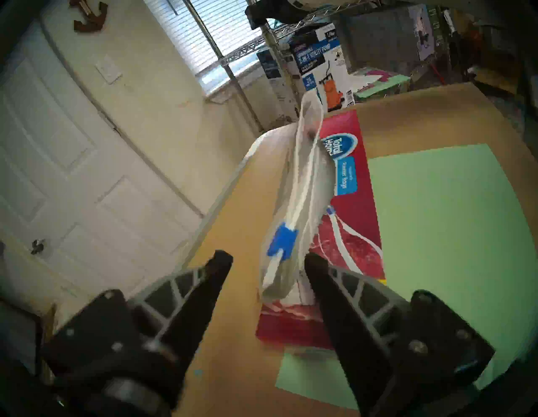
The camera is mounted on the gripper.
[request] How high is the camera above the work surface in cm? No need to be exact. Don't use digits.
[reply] Nineteen centimetres.
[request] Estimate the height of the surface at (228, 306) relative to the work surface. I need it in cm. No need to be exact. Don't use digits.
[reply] Zero centimetres.
